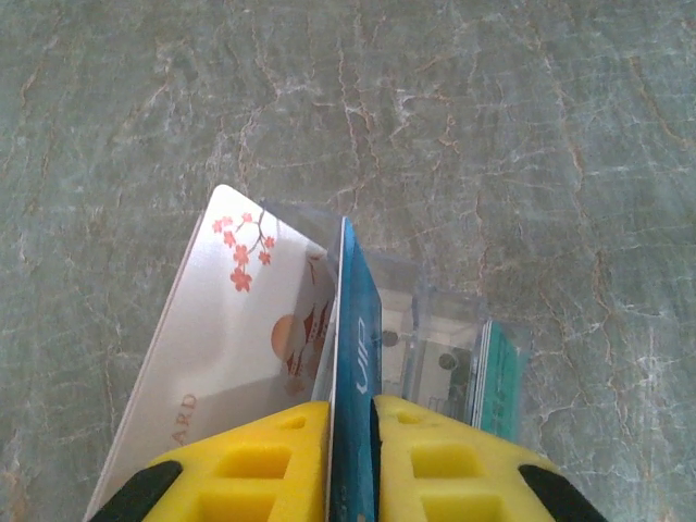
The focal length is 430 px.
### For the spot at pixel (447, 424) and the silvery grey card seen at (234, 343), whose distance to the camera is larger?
The silvery grey card seen at (234, 343)

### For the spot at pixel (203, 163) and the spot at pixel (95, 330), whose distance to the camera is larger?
The spot at pixel (203, 163)

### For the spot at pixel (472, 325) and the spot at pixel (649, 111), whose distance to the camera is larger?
The spot at pixel (649, 111)

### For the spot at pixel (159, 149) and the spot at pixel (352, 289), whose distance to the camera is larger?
The spot at pixel (159, 149)

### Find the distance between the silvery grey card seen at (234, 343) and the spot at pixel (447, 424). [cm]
5.3 cm

